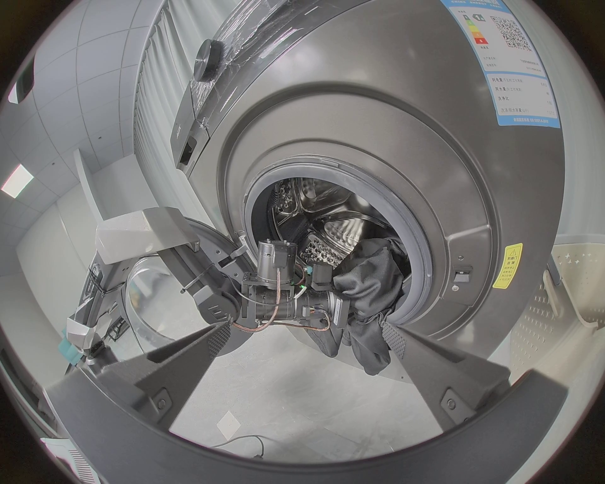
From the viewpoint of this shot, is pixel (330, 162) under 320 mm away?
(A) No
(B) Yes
(B) Yes
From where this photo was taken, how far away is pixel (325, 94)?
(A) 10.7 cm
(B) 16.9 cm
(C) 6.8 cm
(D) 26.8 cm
(A) 10.7 cm
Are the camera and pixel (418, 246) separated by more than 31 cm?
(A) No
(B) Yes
(A) No
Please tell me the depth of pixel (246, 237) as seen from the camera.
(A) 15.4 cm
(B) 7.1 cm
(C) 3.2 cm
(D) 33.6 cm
(D) 33.6 cm
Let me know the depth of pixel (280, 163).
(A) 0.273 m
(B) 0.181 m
(B) 0.181 m
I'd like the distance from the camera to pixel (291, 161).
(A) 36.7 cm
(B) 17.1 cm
(B) 17.1 cm
